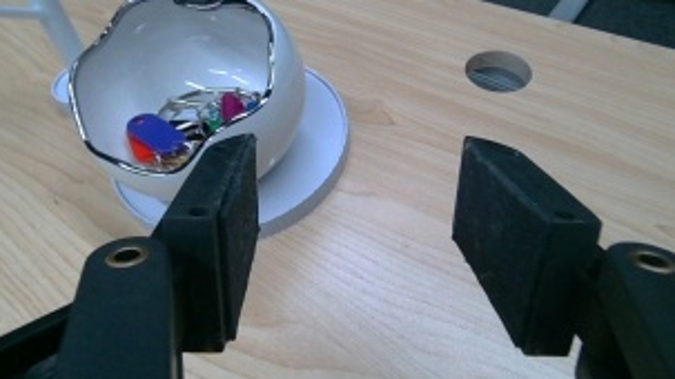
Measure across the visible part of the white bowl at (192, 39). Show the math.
Physical span ≈ 13.4 cm
Opposite edges: (73, 117), (299, 56)
Span in the image = √((299 − 73)² + (117 − 56)²) = 234 px
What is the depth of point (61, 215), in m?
0.329
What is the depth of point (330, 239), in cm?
29.6
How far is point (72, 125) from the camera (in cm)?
38.4
